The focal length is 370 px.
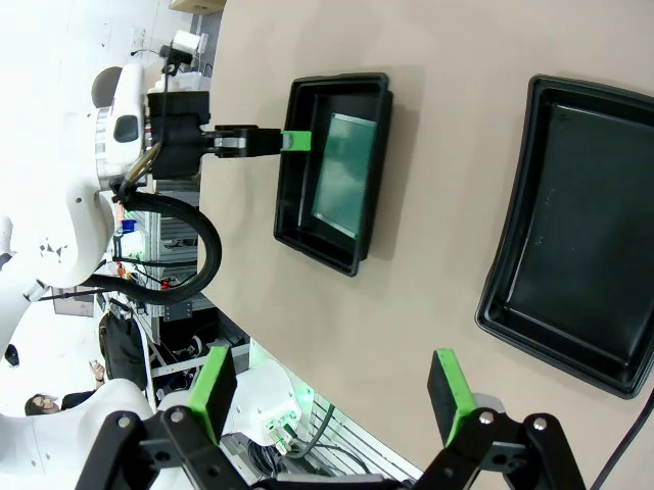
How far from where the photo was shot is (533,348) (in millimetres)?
222

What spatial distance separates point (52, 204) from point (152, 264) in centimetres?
136.0

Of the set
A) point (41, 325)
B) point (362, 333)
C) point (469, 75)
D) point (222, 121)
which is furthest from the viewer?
point (41, 325)

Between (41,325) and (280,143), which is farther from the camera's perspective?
(41,325)

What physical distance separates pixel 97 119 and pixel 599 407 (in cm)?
49.7

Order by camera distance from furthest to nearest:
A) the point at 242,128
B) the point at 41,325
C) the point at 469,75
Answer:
the point at 41,325, the point at 242,128, the point at 469,75

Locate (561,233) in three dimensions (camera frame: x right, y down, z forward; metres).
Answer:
(0.172, -0.016, 0.229)

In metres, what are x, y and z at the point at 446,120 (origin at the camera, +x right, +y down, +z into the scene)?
(0.104, -0.117, 0.293)

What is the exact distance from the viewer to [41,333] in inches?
88.33

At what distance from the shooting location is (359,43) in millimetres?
353

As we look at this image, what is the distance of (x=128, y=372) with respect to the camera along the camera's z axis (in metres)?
1.572

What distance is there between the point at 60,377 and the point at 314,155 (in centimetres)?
320.1

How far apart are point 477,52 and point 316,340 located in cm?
36.9

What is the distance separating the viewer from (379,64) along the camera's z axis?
0.337 meters

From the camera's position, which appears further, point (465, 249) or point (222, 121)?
point (222, 121)

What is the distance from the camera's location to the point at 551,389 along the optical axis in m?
0.239

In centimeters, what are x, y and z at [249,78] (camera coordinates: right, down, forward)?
(-12.0, -27.7, 51.8)

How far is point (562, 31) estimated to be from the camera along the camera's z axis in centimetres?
19.9

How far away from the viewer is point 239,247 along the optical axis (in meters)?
0.576

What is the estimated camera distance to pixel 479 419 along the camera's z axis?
88 mm

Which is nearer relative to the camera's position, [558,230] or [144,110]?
[558,230]

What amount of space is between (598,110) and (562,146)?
0.133ft

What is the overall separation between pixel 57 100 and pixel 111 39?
0.681m
